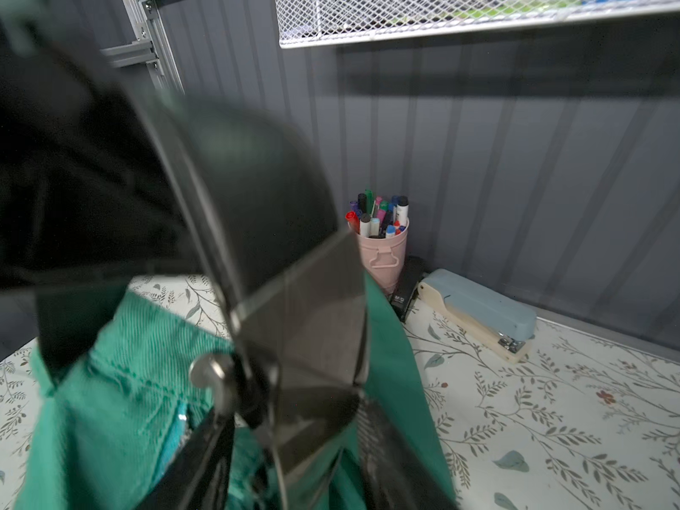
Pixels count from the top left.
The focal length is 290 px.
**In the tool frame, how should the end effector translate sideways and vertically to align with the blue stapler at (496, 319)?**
0.252 metres to the right, 0.150 metres down.

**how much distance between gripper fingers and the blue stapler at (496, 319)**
About 0.373 metres.

